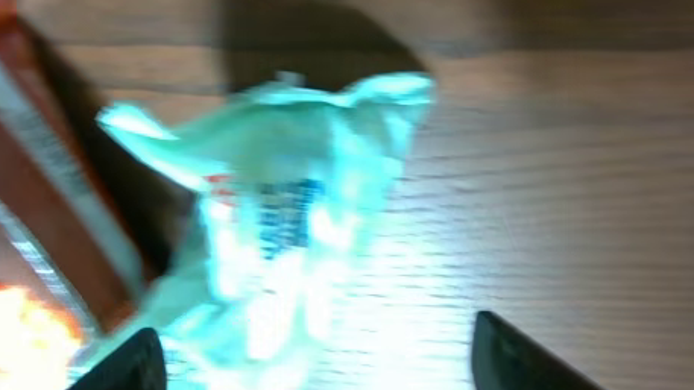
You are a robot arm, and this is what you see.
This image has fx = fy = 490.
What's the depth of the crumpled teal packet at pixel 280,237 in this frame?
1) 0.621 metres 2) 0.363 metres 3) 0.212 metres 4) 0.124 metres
4
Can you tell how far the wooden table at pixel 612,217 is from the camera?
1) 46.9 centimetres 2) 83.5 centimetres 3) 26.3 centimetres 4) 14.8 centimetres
4
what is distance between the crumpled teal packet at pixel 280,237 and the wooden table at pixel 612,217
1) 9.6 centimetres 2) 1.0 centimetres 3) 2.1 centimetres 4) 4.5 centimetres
1
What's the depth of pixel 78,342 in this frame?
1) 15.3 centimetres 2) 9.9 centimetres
1
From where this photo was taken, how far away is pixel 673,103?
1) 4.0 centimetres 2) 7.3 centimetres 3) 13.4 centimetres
3
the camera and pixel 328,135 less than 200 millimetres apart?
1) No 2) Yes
2
